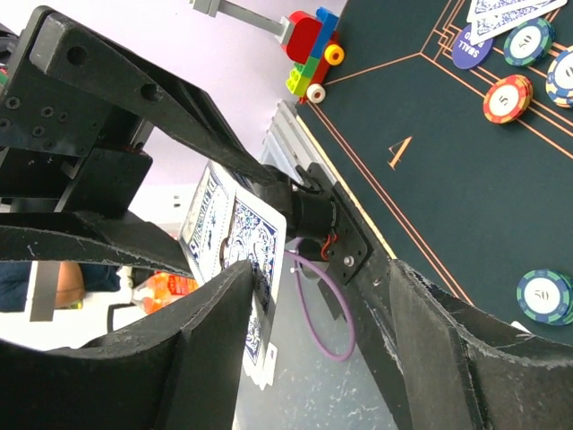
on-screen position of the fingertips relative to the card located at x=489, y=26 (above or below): below
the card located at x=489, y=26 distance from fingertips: 13.7 in
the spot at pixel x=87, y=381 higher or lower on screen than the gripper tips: lower
